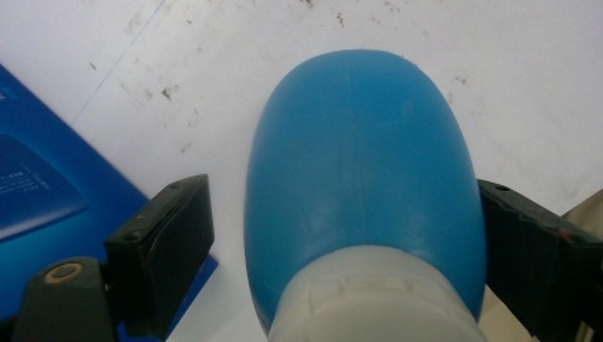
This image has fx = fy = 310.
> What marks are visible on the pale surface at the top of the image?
The surface bears scattered dark specks and smudges.
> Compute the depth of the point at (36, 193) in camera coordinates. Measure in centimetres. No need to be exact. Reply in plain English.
About 18cm from the camera.
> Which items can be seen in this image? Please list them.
Blue bottle, gripper fingers, blue printed item, white surface
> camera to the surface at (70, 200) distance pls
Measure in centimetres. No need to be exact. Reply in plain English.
19cm or so.
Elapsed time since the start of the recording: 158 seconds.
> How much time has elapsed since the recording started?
A total of 158 seconds has elapsed since the recording started.
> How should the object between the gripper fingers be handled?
It should be gripped evenly on both sides with moderate force so that its rounded body is neither squeezed nor allowed to slip.
